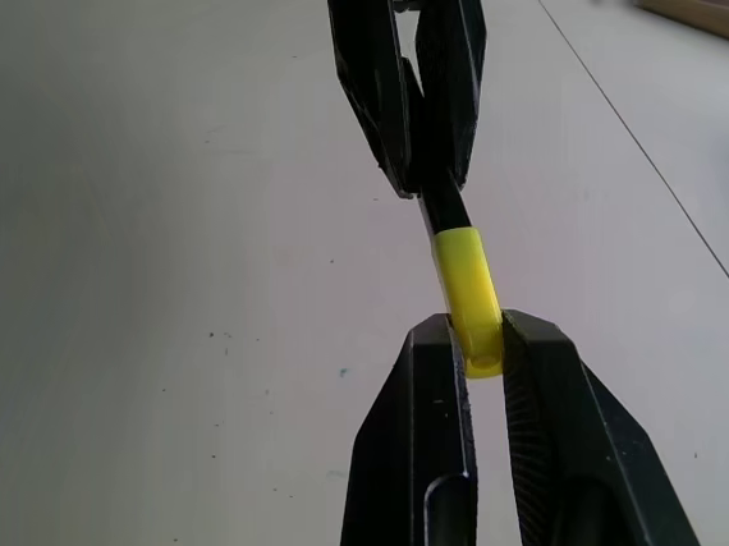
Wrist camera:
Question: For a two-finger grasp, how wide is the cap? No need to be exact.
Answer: 1 centimeter.

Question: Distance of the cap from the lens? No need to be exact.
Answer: 10 centimeters.

